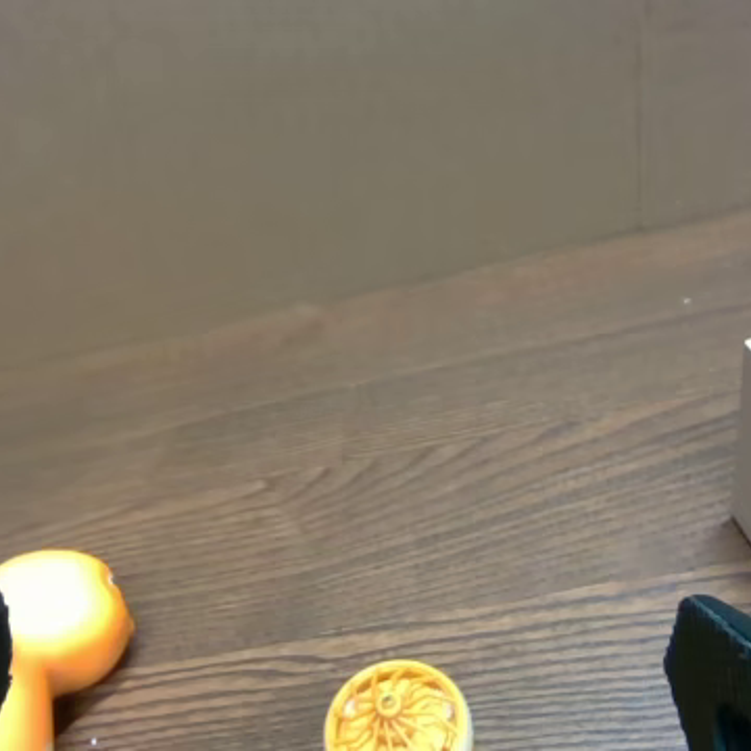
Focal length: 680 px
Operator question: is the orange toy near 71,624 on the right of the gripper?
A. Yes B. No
B
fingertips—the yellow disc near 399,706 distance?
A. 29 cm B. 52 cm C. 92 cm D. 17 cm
D
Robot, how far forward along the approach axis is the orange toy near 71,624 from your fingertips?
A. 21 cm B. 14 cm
B
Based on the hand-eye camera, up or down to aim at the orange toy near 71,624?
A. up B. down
B
